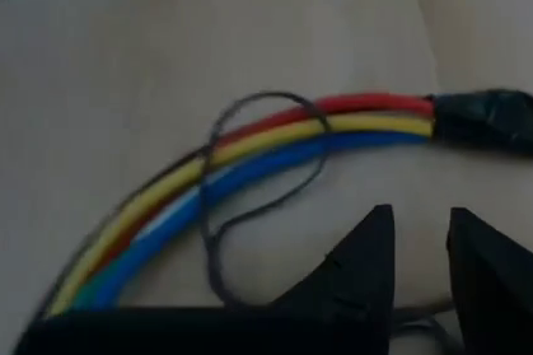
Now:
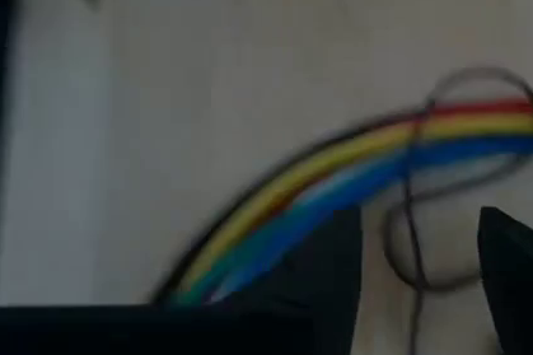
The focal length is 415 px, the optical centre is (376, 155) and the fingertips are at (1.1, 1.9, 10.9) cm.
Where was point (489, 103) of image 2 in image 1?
[274, 119]
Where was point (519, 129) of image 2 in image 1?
[307, 133]
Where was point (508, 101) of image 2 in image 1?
[291, 112]
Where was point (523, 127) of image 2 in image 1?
[310, 131]
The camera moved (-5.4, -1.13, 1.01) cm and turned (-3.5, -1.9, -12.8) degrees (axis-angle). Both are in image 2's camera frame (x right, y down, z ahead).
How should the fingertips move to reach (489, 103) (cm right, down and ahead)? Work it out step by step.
Match in image 1: (274, 119)
Lens distortion: small
Corrected for the turn = (274, 119) rotated by (3.5, 1.9, 12.8) degrees = (301, 74)
Disparity in x = 301 − 489 = -188 px
Pixels from centre = 301 − 376 = -75 px
Depth = (focal length × move right − pixels from centre × move ahead) ÷ disparity = (415 × (-5.4) − (-75) × 1.01) ÷ (-188) = (-2241 − (-75.75)) ÷ (-188) = -2165.25 ÷ (-188) = 11.5 cm
Right of the camera = (x − centre x) × depth ÷ focal length = (489 − 376) × 11.5 ÷ 415 = 3.1 cm
Down from the camera = (y − centre y) × depth ÷ focal length = (103 − 155) × 11.5 ÷ 415 = -1.4 cm
From the fingertips = (right, down, depth) − fingertips = (3.1, -1.4, 11.5) − (1.1, 1.9, 10.9) = (2.0, -3.3, 0.6) cm
Between the fingers? no
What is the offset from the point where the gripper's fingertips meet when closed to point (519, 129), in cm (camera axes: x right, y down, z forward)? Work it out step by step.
Match in image 1: (307, 133)
Lens distortion: small
Corrected for the turn = (307, 133) rotated by (3.5, 1.9, 12.8) degrees = (330, 95)
Disparity in x = 330 − 519 = -189 px
Pixels from centre = 330 − 376 = -46 px
Depth = (focal length × move right − pixels from centre × move ahead) ÷ disparity = (415 × (-5.4) − (-46) × 1.01) ÷ (-189) = (-2241 − (-46.46)) ÷ (-189) = -2194.54 ÷ (-189) = 11.6 cm
Right of the camera = (x − centre x) × depth ÷ focal length = (519 − 376) × 11.6 ÷ 415 = 4.0 cm
Down from the camera = (y − centre y) × depth ÷ focal length = (129 − 155) × 11.6 ÷ 415 = -0.7 cm
From the fingertips = (right, down, depth) − fingertips = (4.0, -0.7, 11.6) − (1.1, 1.9, 10.9) = (2.9, -2.6, 0.7) cm
Between the fingers? no
